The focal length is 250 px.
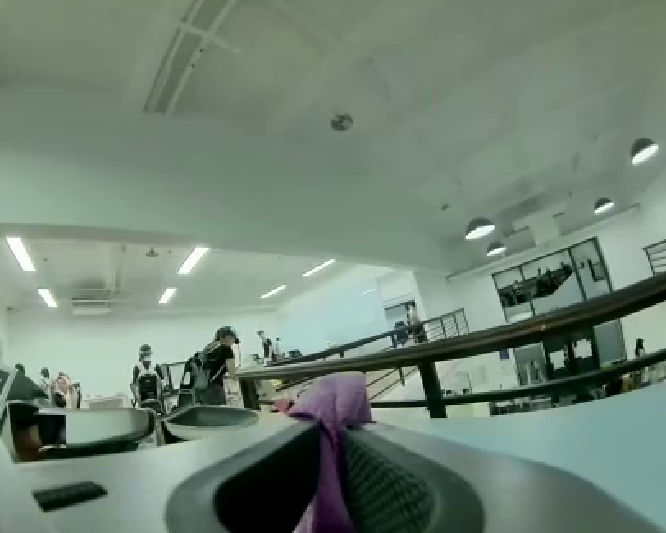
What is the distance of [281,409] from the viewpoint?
4.536ft

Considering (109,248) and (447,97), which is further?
(109,248)

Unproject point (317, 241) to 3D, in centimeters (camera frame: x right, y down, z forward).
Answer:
(-18.6, -29.8, 296.5)

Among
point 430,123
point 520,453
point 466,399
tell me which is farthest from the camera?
point 430,123

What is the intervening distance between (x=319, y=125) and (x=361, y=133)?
1.800ft

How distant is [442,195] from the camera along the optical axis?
4.232 m

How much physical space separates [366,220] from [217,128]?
235.6 centimetres

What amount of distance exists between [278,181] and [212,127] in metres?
0.933

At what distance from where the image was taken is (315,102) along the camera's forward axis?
2.469 m

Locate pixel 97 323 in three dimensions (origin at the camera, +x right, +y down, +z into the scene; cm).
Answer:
(-546.1, 120.3, 430.5)

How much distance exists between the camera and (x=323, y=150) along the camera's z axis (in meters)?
3.076

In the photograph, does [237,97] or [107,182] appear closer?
[107,182]

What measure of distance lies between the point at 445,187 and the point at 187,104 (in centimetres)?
392.2

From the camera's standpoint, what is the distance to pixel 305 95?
2385 millimetres

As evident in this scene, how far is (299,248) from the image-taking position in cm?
273.2

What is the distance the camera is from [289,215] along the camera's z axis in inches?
108.11

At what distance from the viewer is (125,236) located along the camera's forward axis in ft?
5.216

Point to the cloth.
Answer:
[327, 517]
